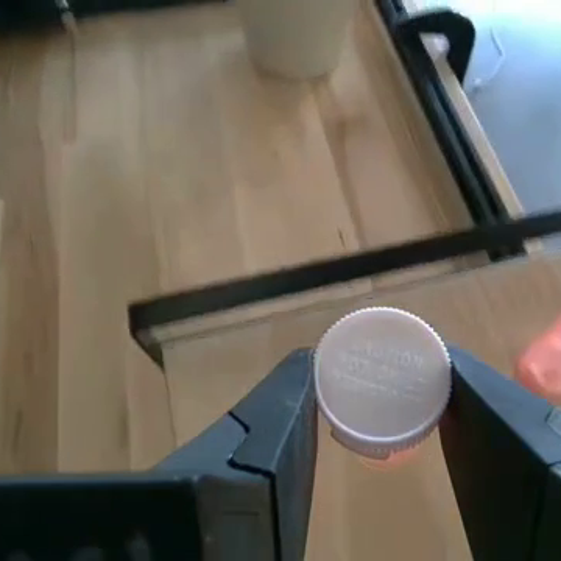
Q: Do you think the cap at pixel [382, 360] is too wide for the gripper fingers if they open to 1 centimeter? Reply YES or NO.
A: YES
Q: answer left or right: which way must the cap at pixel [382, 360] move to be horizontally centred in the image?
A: left
